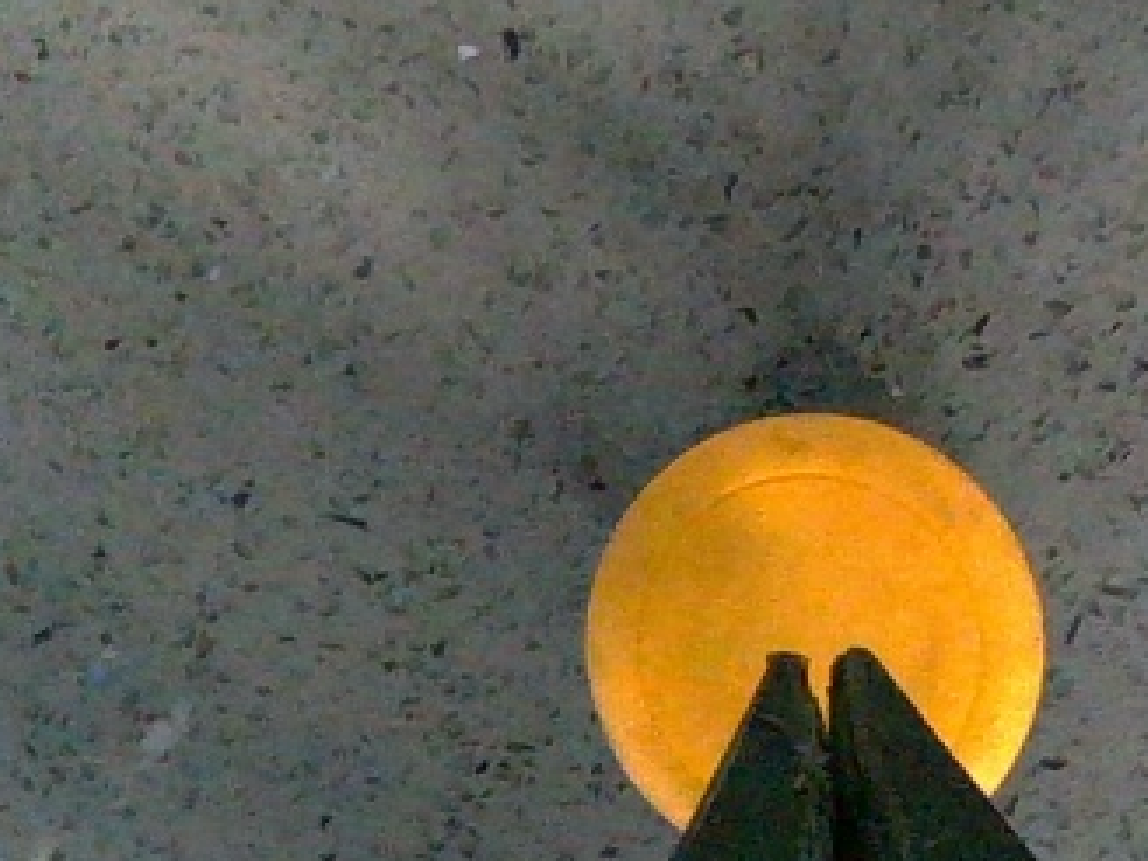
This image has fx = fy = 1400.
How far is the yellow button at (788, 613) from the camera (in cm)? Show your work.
True size: about 3.6 cm
Edges: (588, 636), (1033, 586)
Apparent size = sqrt((1033 - 588)^2 + (636 - 586)^2) = 448 px
Distance from the camera = focal length * true size / apparent size = 1400 * 3.6 / 448 = 11.2 cm
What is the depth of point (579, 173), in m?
0.189
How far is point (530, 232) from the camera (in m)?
0.189
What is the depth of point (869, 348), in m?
0.183
